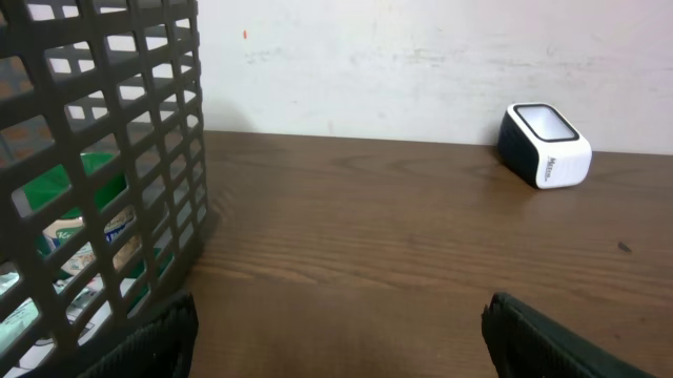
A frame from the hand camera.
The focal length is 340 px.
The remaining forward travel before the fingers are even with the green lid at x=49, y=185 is 145 mm.
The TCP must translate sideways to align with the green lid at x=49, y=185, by 204 mm to the left.
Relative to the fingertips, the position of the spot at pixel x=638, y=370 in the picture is lower.
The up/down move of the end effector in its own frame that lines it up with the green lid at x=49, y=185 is 31 mm down.
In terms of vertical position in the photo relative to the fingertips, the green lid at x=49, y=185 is further up.
